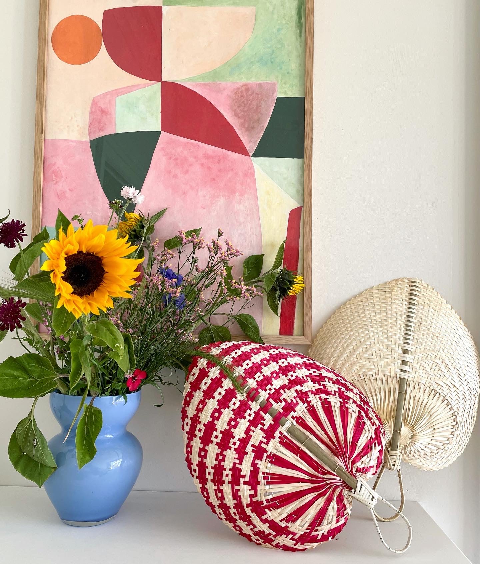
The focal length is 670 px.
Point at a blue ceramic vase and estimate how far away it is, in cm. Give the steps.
Position in the image: (100, 472)
Endpoints: (82, 525), (108, 397)
Apparent span = sqrt((108 - 82)**2 + (525 - 397)**2) = 131 px
Physical span ~ 20.5 cm
Depth = focal length * physical span / apparent span = 670 * 20.5 / 131 = 104.8 cm
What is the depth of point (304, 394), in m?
0.996
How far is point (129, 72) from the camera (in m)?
1.242
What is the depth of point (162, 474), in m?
1.244
